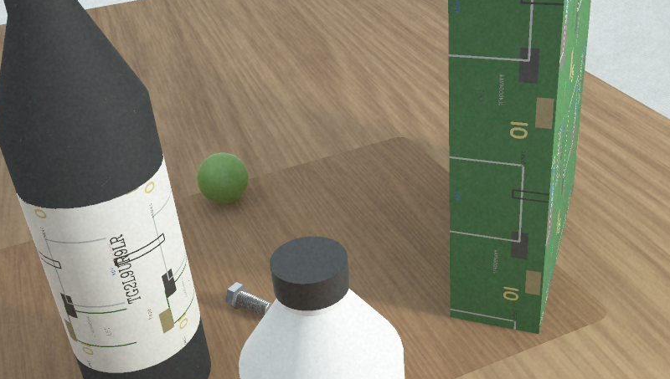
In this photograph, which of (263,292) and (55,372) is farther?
(263,292)

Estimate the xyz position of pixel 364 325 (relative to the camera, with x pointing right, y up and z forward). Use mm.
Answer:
(12, -54, 299)

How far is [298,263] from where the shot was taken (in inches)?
11.34

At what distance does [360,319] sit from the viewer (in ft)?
0.979

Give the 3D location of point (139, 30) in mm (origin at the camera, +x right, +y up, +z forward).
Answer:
(-270, 220, 1043)

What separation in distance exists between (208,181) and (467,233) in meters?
0.244

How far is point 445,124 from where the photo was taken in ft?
2.397

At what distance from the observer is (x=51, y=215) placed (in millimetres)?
369

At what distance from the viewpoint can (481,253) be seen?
46.0cm

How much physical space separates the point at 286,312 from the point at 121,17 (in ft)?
2.971

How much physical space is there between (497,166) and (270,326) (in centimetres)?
18.4

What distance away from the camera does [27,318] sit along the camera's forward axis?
533mm

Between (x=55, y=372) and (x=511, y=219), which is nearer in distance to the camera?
(x=511, y=219)

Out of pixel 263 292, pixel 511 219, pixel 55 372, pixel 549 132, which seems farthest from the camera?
pixel 263 292

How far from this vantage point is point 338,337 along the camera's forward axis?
290 millimetres

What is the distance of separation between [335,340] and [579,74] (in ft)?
1.049

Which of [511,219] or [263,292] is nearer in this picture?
[511,219]

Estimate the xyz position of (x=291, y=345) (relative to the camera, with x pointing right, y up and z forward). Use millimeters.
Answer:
(-17, -60, 290)

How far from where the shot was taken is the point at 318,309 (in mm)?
287

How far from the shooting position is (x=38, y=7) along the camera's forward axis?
1.102 feet

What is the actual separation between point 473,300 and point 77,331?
23.9 centimetres

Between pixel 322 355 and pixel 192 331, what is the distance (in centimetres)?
17.4

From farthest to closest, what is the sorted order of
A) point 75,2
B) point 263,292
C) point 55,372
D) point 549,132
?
point 263,292 → point 55,372 → point 549,132 → point 75,2
